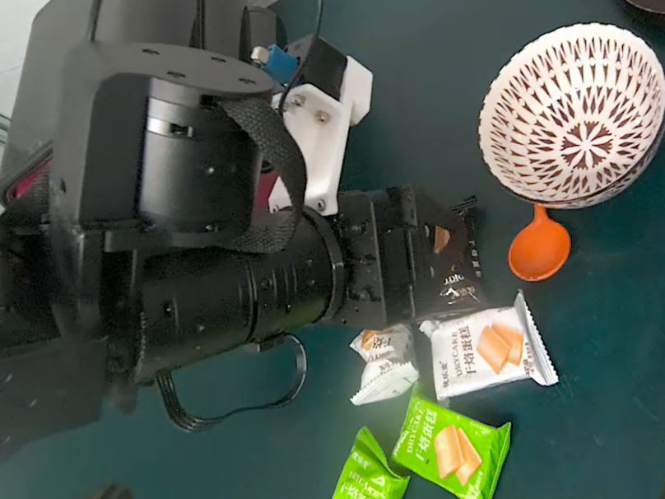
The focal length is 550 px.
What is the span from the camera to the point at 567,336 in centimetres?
33.7

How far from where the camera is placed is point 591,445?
0.312 metres

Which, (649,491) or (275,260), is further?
(649,491)

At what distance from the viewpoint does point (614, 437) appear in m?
0.306

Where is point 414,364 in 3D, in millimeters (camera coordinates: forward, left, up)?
(395, -60, -75)

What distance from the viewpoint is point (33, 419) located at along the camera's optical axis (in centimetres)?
19.7

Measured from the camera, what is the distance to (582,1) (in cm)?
40.5

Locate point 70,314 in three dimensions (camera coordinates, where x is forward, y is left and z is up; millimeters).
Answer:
(194, 86, -19)

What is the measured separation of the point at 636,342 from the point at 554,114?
0.146 m

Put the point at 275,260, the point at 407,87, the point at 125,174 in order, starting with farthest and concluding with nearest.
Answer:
the point at 407,87 → the point at 275,260 → the point at 125,174

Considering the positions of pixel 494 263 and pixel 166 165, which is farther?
pixel 494 263

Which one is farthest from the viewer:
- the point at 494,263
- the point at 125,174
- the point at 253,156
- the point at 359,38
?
the point at 359,38

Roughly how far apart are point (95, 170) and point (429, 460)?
26.8 cm

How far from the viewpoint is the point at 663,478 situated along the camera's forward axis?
0.941ft

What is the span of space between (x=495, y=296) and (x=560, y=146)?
0.345 ft

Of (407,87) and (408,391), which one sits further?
(407,87)

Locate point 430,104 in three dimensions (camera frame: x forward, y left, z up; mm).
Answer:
(462, -86, 116)

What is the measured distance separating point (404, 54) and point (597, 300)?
276 millimetres

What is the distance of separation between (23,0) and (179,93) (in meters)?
0.603

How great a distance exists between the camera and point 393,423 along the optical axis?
1.287 feet

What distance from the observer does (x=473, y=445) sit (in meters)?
0.343

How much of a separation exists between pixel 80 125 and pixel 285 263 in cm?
10.1

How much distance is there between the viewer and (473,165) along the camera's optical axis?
16.51 inches
